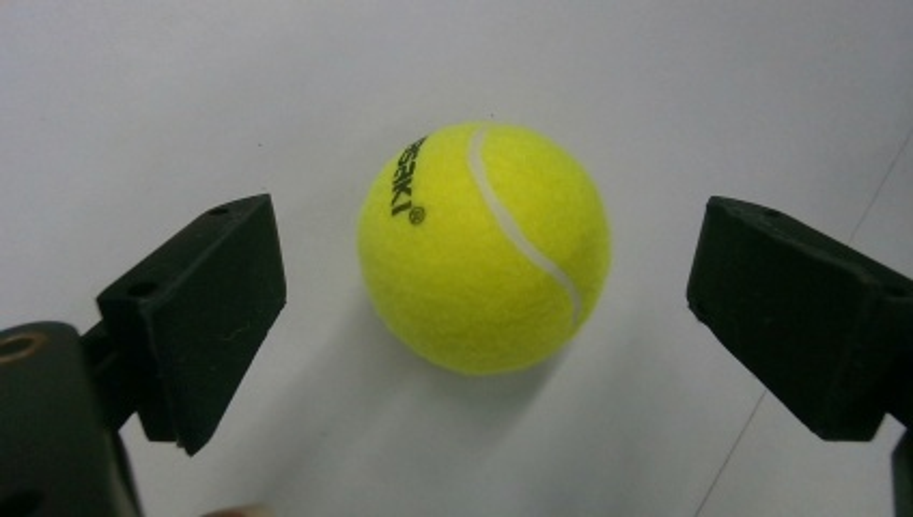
Set the gripper width for the ball at column 483, row 248: how wide is it, in inches? Just the number. Answer: 2.3
Depth to the ball at column 483, row 248, please. Give it in inches. Just the number. Answer: 3.8
